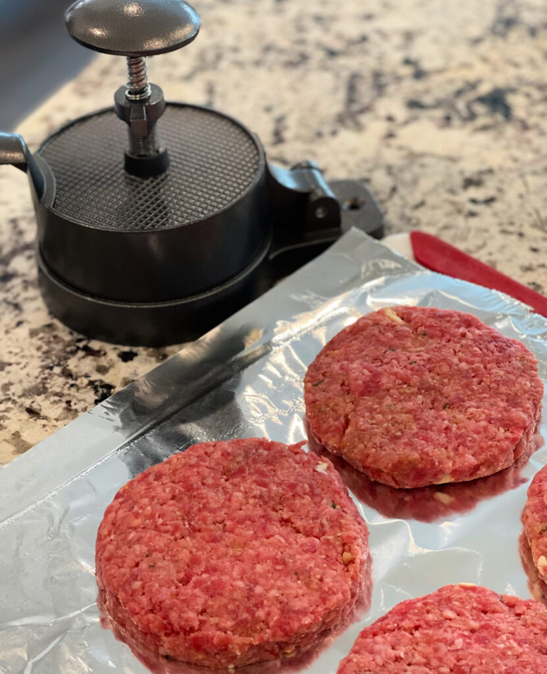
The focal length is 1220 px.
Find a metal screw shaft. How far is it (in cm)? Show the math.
Position in the image: (140, 95)
Edge pixels: (135, 57), (144, 156)
Size in pixels = √((144 - 135)² + (156 - 57)²) = 99 px
Real size ≈ 4.7 cm
Depth = focal length × real size / size in pixels = 1220 × 4.7 / 99 = 57.9 cm
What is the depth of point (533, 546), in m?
0.524
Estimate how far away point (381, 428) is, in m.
0.560
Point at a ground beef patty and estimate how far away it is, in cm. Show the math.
Position in the image: (232, 553)
Edge pixels: (98, 578), (367, 531)
Size in pixels = √((367 - 98)² + (578 - 531)²) = 273 px
Real size ≈ 11.6 cm
Depth = focal length × real size / size in pixels = 1220 × 11.6 / 273 = 51.8 cm
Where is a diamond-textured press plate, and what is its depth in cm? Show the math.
Position in the image: (154, 198)
Edge pixels: (55, 180), (259, 160)
Size in pixels = √((259 - 55)² + (180 - 160)²) = 205 px
Real size ≈ 10.5 cm
Depth = focal length × real size / size in pixels = 1220 × 10.5 / 205 = 62.5 cm
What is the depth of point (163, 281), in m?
0.606
